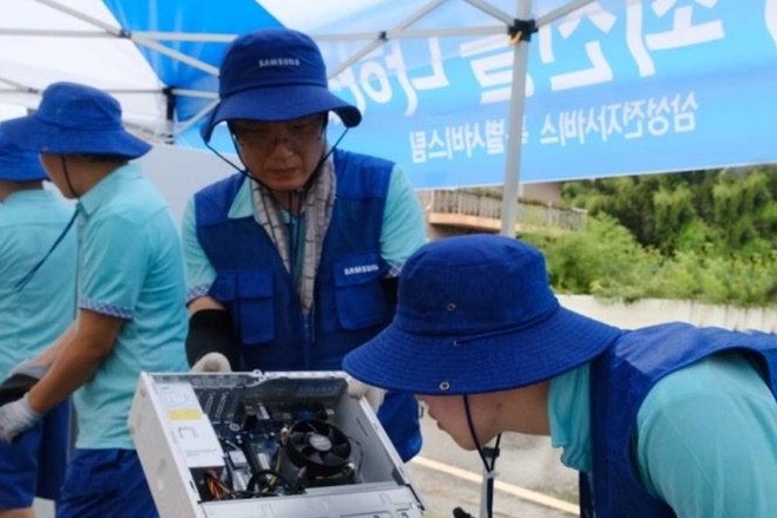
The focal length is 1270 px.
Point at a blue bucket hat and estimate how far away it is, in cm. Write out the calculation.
Pixel: (478, 322)
Opposite edges: (346, 355), (619, 329)
Size in the image = √((619 − 346)² + (355 − 329)²) = 274 px
True size ≈ 28.9 cm
Depth = focal length × true size ÷ size in the image = 1270 × 28.9 ÷ 274 = 134.0 cm
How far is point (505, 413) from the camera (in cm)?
144.3
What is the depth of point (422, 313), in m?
1.352
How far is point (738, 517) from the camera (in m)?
1.230
